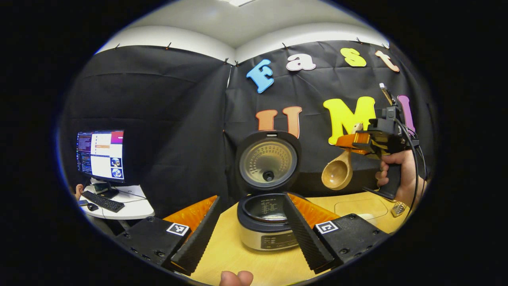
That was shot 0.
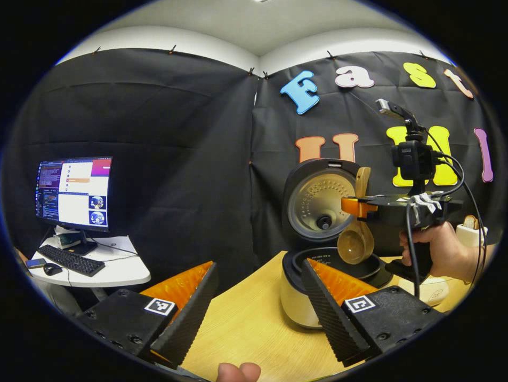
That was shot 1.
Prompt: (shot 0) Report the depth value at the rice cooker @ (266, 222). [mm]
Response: roughly 239 millimeters

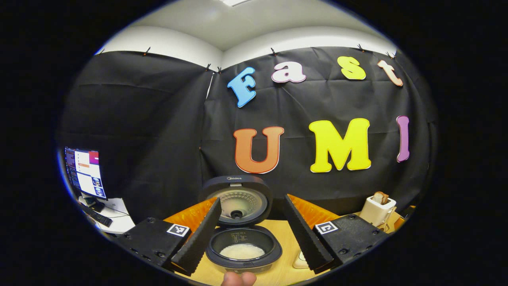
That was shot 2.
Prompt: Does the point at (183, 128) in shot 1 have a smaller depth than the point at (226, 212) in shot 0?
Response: no

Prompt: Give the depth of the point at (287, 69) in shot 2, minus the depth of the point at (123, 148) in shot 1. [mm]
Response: 106 millimeters

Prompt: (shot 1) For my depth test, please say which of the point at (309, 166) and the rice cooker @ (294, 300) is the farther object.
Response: the point at (309, 166)

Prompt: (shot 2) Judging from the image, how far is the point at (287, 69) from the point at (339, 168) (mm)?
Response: roughly 735 millimeters

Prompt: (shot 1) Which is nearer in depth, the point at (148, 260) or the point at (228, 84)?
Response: the point at (148, 260)

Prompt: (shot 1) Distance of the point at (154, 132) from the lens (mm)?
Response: roughly 650 millimeters

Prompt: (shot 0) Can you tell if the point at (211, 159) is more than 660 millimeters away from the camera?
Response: yes

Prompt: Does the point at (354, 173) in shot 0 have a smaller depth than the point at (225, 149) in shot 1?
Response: yes

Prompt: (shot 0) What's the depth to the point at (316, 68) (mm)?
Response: roughly 621 millimeters

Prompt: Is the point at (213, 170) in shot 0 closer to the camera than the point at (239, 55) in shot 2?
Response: yes

